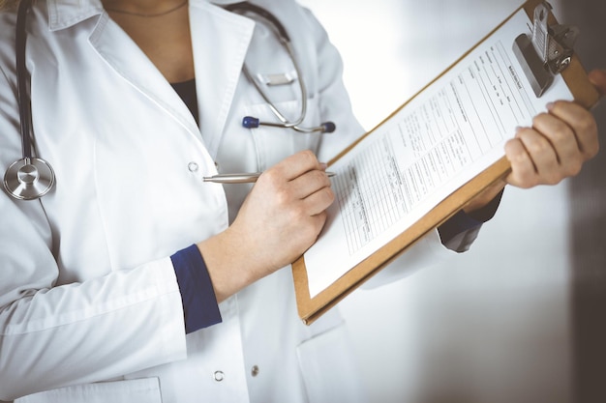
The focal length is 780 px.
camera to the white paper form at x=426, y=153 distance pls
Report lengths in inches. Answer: 26.1 in.
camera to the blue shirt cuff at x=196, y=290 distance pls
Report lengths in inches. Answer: 27.7 in.
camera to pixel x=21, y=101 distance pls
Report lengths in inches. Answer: 27.4 in.
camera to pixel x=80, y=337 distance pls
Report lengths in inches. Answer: 27.0 in.
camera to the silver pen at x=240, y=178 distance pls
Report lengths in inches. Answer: 27.6 in.
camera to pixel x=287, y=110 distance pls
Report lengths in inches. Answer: 32.6 in.
